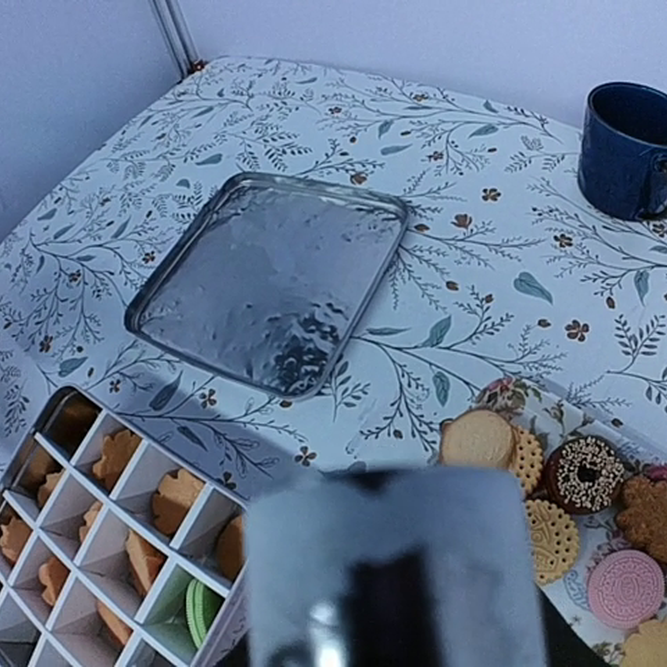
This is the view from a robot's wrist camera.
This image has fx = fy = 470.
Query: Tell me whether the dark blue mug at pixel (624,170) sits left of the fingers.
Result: no
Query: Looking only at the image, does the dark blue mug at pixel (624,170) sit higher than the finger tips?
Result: yes
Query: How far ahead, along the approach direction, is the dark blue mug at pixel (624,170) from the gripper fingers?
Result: about 26.6 centimeters
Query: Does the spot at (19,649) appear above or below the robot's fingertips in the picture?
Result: below
